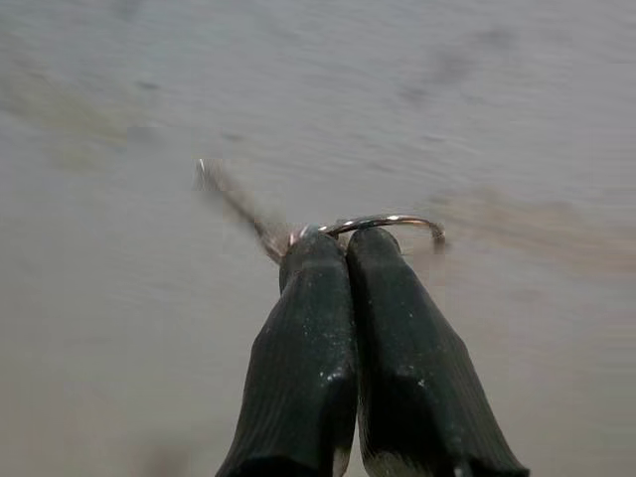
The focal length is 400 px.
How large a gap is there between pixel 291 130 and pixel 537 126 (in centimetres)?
10.9

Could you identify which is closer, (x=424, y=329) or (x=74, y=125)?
(x=424, y=329)

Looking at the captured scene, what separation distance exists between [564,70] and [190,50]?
0.162 m

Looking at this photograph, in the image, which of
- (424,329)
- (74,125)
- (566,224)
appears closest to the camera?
(424,329)

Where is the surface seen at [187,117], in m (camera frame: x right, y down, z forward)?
(-0.066, -0.059, 0.206)

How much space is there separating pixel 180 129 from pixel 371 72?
0.102 metres

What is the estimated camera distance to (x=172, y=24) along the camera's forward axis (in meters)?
0.185

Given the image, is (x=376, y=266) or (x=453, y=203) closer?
(x=376, y=266)

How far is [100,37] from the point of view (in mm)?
195

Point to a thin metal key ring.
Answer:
(391,223)

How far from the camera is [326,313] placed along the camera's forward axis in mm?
63

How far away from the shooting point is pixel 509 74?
0.165 metres

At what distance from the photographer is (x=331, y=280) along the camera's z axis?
0.070m

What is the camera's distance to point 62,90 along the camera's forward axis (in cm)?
21.5

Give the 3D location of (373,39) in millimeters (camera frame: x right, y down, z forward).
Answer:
(24, -82, 170)

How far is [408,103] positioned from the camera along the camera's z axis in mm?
180

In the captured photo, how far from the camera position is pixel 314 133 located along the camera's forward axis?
0.640 feet

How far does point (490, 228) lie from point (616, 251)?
0.059 metres
